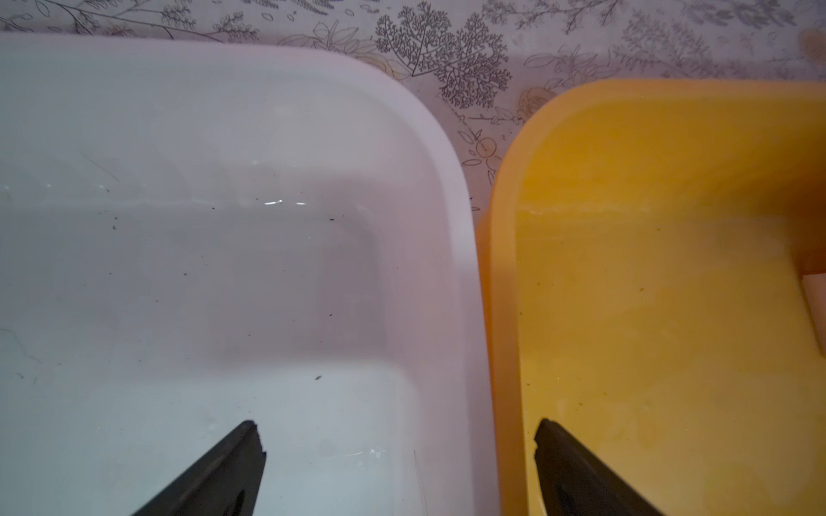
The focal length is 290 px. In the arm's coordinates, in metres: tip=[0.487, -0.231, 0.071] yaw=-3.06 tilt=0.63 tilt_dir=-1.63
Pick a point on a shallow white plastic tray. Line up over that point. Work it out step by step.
Shallow white plastic tray: pixel (239, 251)
Where the gripper would land: (392, 390)
Error right in the image ≈ -0.078 m
Error up in the image ≈ 0.065 m
Image right, in the arm's axes = (cos(yaw), sin(yaw)) = (cos(-3.06), sin(-3.06)) = (-0.997, -0.082)
Image up, in the arm's axes = (-sin(yaw), cos(yaw)) = (0.082, -0.997)
Move = error right × image right + error up × image up = -0.078 × (-0.997, -0.082) + 0.065 × (0.082, -0.997) = (0.083, -0.058) m
Goal = tip + move = (0.487, -0.231) + (0.083, -0.058) = (0.570, -0.289) m
Length of the move = √(0.083² + (-0.058)²) = 0.101 m
Lined up before moving (within 0.02 m)? 0.101 ≥ 0.02, so no
